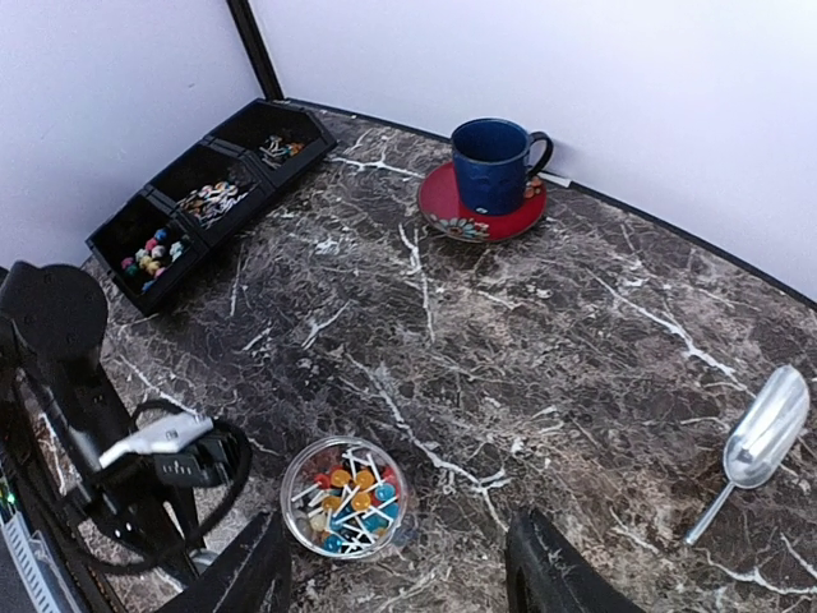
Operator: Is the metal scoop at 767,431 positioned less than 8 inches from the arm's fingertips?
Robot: No
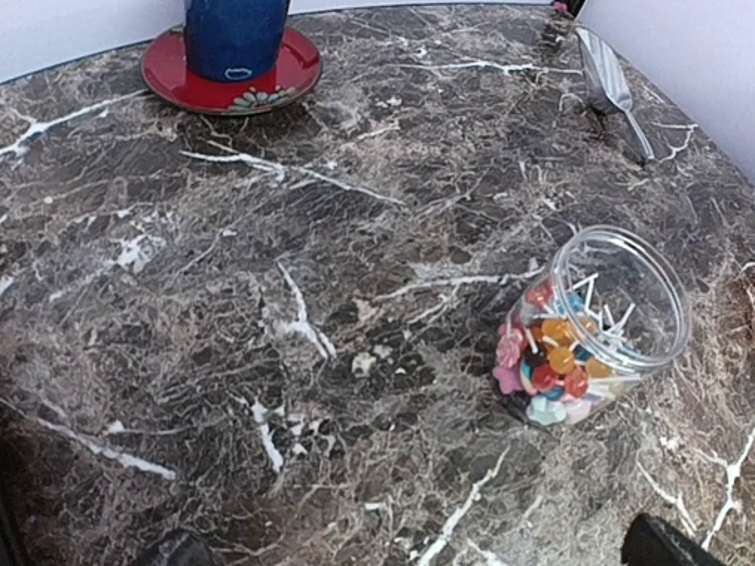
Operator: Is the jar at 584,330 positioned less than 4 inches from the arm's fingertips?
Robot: No
